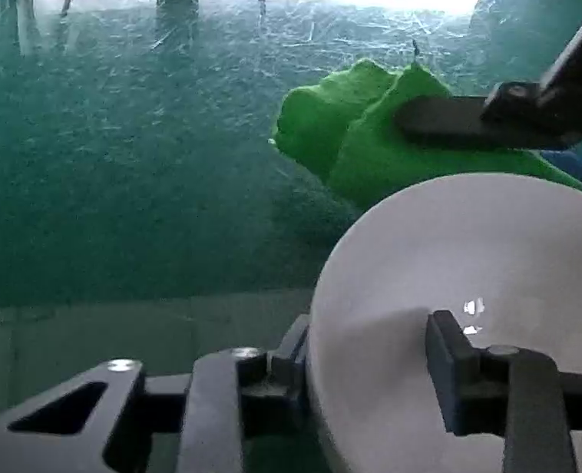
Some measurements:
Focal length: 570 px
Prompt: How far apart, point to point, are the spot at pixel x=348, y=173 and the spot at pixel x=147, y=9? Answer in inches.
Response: Roughly 7.3 inches.

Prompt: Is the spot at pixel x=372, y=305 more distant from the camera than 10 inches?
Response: no

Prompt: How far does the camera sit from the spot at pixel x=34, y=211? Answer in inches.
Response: I'd estimate 7.8 inches.

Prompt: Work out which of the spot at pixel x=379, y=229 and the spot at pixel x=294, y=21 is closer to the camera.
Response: It looks like the spot at pixel x=379, y=229 is nearer.

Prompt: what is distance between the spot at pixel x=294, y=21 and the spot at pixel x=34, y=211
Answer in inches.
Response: Straight line: 6.7 inches.

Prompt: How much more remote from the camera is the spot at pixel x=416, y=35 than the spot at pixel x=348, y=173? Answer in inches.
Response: Looks like 4.8 inches.

